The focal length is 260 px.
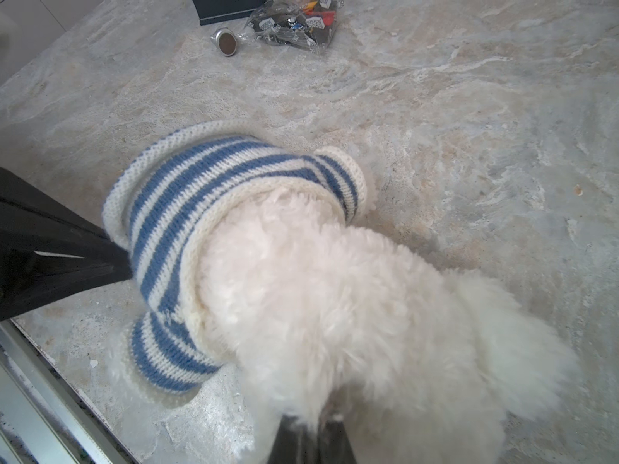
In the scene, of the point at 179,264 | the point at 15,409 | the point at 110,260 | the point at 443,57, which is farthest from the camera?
the point at 443,57

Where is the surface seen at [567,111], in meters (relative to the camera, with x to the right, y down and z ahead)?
(0.280, -0.121, 0.299)

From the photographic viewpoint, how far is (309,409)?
6.8 centimetres

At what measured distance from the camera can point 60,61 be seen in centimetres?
43.3

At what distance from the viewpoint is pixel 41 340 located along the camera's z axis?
0.249 metres

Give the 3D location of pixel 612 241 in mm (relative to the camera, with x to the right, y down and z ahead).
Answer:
(270, 9, 239)

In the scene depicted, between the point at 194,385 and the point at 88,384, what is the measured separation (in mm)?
187

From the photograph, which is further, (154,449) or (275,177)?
(154,449)

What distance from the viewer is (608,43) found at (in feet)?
1.095

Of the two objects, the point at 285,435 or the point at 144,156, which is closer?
the point at 285,435

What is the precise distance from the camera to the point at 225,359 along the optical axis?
0.103 meters

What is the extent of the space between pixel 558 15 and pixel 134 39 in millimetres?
605

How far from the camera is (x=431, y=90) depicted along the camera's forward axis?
33.0cm

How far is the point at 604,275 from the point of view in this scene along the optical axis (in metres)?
0.227

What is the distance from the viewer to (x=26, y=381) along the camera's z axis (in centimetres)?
23.6

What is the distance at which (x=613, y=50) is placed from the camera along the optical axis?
32.9 centimetres

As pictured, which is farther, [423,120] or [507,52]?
[507,52]

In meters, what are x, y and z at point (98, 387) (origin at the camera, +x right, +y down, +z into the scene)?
(-0.192, 0.133, 0.226)

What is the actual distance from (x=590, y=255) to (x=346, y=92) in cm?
29.3

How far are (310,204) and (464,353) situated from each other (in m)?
0.079

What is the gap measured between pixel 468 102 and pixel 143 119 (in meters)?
0.411

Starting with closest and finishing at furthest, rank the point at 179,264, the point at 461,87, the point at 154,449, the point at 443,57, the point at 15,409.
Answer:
the point at 179,264
the point at 154,449
the point at 15,409
the point at 461,87
the point at 443,57

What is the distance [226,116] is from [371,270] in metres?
0.323
